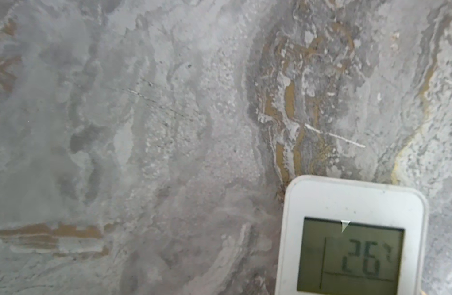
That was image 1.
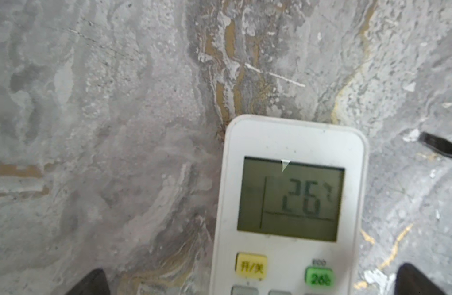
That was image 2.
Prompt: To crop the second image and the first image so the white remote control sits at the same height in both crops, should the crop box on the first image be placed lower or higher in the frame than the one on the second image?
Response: lower

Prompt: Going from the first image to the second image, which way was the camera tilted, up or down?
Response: down

